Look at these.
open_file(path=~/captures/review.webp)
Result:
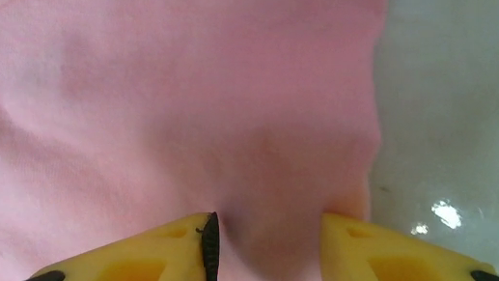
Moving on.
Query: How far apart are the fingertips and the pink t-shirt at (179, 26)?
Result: Approx. 0.056 m
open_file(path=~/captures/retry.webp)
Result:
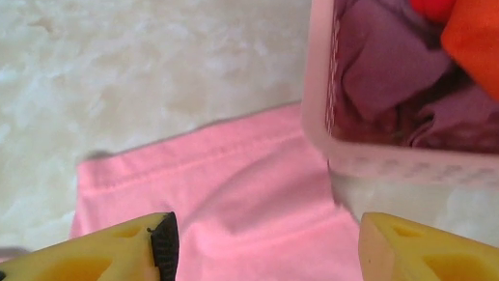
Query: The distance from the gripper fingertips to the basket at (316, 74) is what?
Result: Approx. 0.102 m
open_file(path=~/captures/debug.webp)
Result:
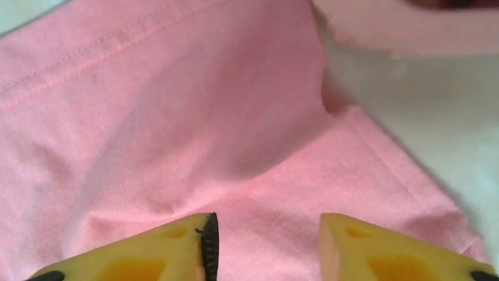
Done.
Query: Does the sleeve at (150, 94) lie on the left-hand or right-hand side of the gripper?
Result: Left
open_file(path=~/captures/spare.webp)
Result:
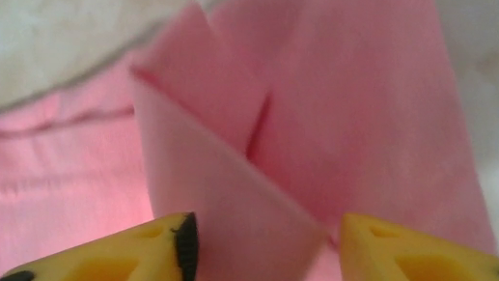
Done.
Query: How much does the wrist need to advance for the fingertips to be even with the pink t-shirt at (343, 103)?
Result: Approx. 0.041 m
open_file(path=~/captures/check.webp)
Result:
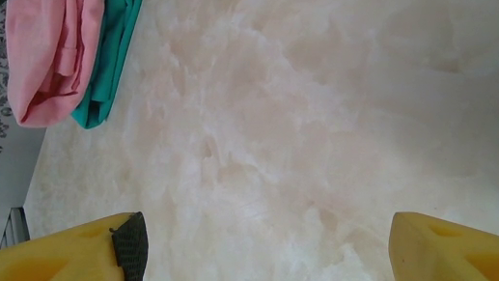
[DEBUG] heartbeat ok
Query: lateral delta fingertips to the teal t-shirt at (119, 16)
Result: 0.131 m left
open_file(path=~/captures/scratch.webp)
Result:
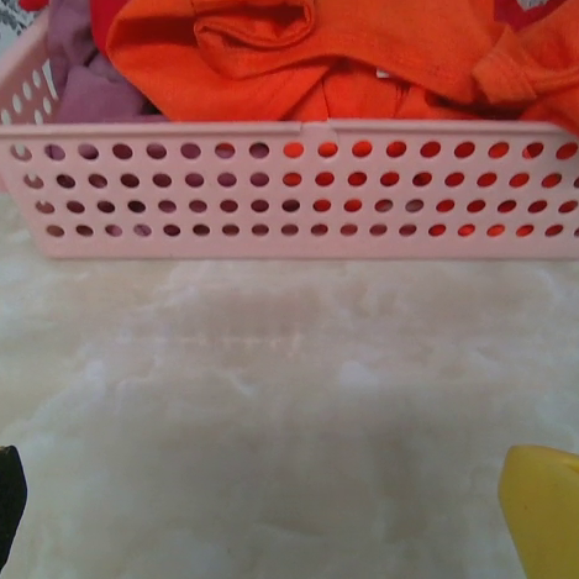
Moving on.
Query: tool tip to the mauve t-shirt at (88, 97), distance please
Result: Approx. 0.218 m
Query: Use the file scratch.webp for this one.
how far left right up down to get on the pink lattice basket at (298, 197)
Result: 0.017 m right and 0.013 m up
